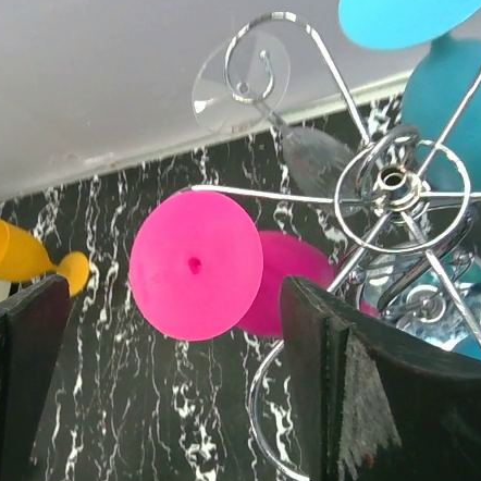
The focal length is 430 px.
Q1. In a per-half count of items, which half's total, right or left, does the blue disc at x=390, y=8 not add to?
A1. Left.

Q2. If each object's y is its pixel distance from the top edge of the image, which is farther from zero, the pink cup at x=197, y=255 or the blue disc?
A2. The pink cup.

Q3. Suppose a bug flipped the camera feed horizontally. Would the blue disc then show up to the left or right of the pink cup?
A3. Left.

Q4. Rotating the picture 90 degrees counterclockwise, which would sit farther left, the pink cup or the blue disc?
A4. The blue disc.

